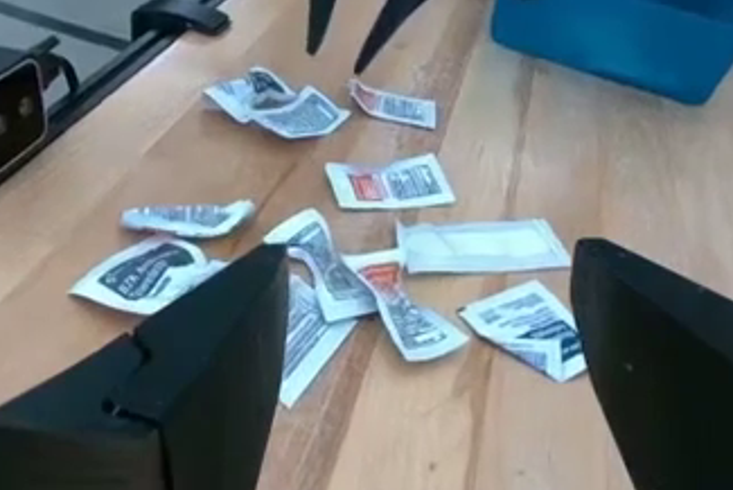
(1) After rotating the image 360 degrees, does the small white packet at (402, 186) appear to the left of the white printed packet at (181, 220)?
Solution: no
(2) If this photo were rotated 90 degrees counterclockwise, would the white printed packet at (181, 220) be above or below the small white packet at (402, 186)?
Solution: below
